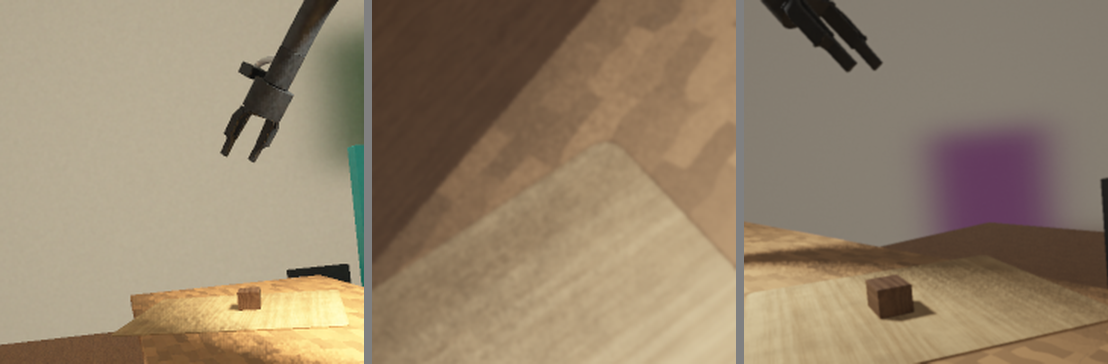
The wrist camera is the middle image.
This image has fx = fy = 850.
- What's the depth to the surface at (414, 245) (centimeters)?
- around 52.0 cm
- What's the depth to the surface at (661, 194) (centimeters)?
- around 51.6 cm
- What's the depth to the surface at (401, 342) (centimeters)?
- around 48.7 cm
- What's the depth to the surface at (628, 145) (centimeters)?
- around 53.9 cm
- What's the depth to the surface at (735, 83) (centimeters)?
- around 55.4 cm
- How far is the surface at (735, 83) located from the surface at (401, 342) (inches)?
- around 10.4 in
